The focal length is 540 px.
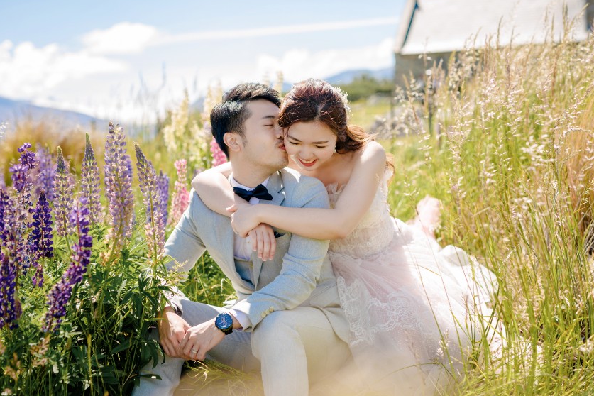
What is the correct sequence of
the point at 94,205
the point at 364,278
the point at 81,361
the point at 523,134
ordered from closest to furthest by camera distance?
the point at 81,361, the point at 94,205, the point at 364,278, the point at 523,134

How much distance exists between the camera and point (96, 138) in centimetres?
719

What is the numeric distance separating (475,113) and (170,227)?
2459 mm

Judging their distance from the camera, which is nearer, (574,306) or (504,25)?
(574,306)

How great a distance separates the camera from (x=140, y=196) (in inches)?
174

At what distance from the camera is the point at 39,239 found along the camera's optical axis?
209 centimetres

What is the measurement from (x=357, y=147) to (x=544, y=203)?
101 centimetres

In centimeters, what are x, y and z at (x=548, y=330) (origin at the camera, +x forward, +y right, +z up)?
(211, 99, -52)

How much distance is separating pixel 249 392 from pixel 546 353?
1336 mm

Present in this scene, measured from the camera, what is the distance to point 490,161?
3.49 meters

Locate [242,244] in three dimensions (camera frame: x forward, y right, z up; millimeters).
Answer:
(2647, -269, -229)

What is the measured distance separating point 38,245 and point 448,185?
2397mm

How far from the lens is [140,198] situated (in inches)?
172

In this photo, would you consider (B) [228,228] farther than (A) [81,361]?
Yes

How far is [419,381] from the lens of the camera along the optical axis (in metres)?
2.39

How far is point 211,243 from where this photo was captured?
8.66 ft

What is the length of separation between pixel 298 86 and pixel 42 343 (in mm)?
1586

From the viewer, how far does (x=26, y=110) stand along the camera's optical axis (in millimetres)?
8353

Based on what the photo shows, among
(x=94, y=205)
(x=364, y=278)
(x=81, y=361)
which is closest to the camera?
(x=81, y=361)

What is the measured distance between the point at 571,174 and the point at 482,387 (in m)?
1.37

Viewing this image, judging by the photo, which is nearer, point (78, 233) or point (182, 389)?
point (78, 233)

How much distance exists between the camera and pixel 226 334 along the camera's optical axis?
2417mm

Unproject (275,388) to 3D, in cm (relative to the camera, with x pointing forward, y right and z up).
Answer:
(215, -9, -76)
